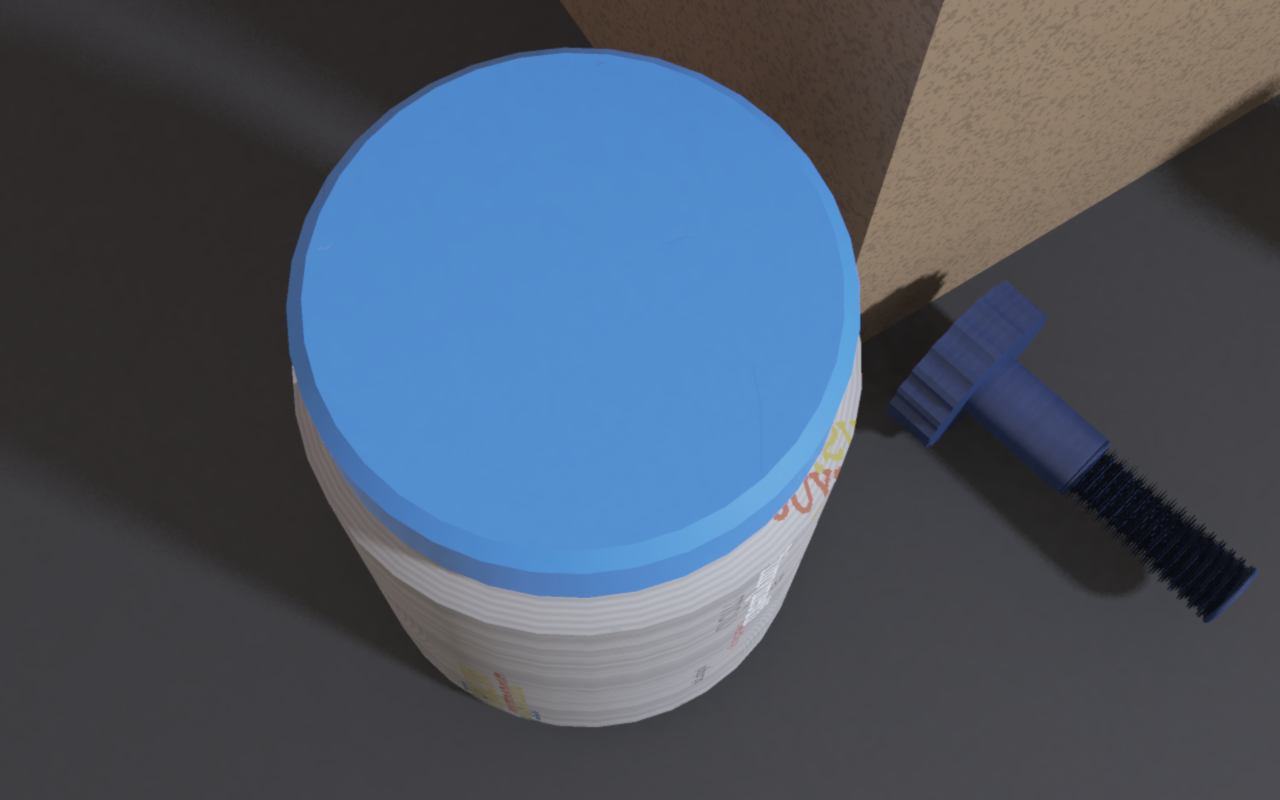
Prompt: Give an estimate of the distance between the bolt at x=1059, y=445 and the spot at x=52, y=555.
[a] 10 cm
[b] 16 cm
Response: [b] 16 cm

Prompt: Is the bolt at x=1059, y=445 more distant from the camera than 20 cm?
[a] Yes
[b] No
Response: [a] Yes

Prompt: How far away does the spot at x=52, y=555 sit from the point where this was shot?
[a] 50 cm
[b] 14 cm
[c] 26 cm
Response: [c] 26 cm

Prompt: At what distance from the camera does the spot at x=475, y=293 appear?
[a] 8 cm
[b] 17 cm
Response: [b] 17 cm

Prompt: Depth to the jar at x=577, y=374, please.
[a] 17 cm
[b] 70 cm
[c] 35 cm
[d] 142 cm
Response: [a] 17 cm

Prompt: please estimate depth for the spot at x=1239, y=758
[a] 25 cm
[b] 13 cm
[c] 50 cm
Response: [a] 25 cm

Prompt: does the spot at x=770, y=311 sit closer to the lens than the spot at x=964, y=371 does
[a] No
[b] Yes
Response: [b] Yes

